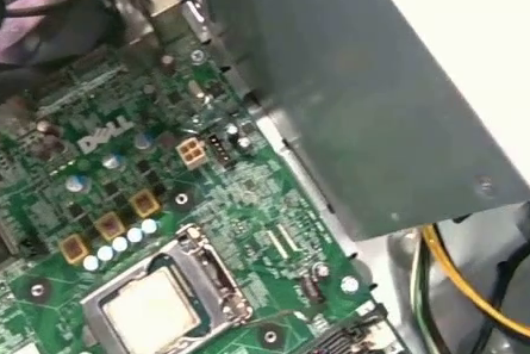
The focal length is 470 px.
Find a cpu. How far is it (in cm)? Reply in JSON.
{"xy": [149, 310], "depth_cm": 20.6}
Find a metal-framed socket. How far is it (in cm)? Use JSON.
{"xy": [217, 278], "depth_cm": 21.1}
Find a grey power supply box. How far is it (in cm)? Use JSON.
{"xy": [403, 54], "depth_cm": 9.7}
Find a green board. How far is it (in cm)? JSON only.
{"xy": [55, 210], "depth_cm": 21.6}
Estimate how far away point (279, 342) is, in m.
0.21
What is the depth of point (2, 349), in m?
0.20
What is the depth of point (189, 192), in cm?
22.2
